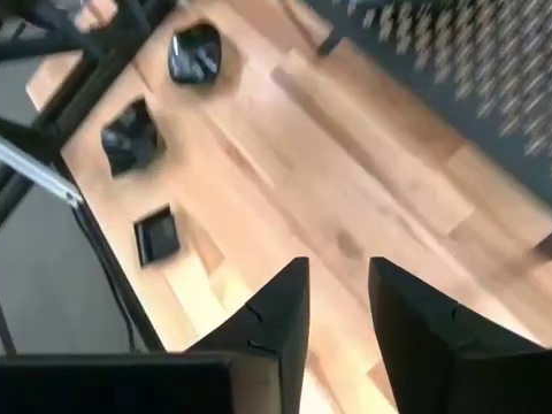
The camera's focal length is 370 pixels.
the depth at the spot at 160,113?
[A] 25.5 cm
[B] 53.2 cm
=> [B] 53.2 cm
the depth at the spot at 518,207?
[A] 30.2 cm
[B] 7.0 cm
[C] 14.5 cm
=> [A] 30.2 cm
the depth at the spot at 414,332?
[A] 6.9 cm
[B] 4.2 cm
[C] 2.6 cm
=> [A] 6.9 cm
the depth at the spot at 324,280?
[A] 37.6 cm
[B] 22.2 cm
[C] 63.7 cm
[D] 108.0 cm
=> [A] 37.6 cm
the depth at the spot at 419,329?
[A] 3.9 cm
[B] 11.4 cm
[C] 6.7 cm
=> [C] 6.7 cm
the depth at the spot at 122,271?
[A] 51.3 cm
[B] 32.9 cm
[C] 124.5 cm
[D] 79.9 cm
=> [A] 51.3 cm
